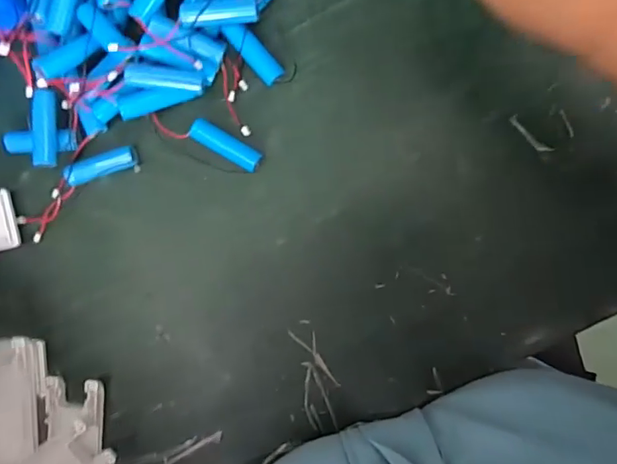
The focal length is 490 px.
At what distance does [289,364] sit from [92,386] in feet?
0.453

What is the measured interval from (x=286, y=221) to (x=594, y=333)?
3.356ft

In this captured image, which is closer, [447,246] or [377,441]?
[377,441]

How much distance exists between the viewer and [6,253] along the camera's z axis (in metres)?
0.349

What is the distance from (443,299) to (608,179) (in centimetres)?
13.2

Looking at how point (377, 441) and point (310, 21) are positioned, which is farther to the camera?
point (310, 21)

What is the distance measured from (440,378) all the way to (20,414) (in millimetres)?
295

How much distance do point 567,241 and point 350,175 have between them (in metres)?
0.151

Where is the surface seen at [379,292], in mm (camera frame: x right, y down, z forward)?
(49, 42, 337)

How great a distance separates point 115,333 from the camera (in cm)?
34.6

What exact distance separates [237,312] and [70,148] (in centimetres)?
16.2

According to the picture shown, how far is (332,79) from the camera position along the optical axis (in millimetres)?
331

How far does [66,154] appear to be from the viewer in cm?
33.6

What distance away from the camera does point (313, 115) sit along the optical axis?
1.094ft

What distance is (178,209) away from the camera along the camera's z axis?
1.136ft

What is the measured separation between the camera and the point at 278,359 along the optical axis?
0.346 meters

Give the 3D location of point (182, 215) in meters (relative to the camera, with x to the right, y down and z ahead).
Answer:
(-0.089, -0.012, 0.347)

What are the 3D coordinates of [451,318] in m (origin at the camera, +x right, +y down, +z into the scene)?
(0.097, 0.059, 0.333)

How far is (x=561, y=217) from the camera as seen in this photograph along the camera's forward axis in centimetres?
32.3

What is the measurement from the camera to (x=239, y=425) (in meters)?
0.351
